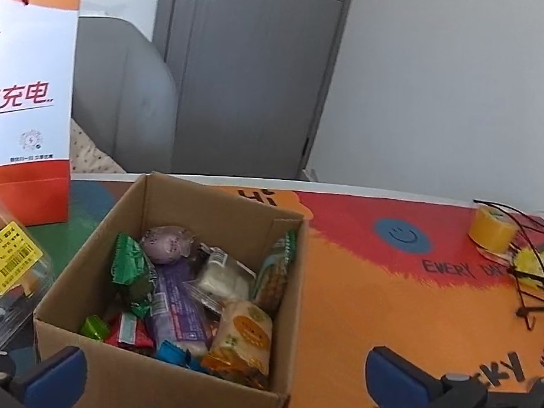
To get the green snack packet @ x=132, y=270 more centred, should the arm rotate the camera a bit right?
No
For a vector drawn from the green snack packet @ x=132, y=270 to the yellow tape roll @ x=491, y=231 in image coordinates, does its horizontal component point right or left?
Right
Suppose a cable pulls the green snack packet @ x=132, y=270 and the yellow tape roll @ x=491, y=231 toward the lens at the same speed. Does the yellow tape roll @ x=491, y=231 arrive first?
No
